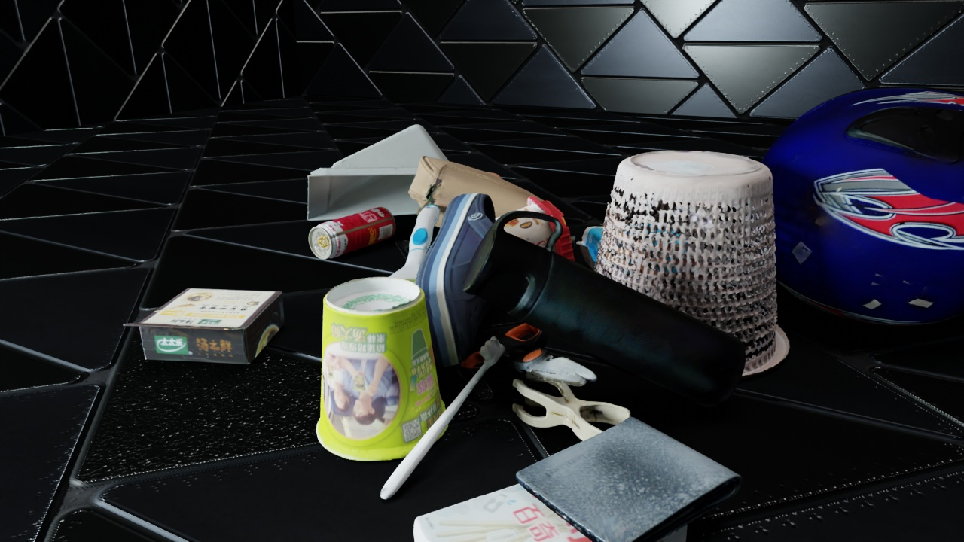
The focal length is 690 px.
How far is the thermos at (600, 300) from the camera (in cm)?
58.7
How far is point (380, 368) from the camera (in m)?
0.515
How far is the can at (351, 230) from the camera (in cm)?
104.2
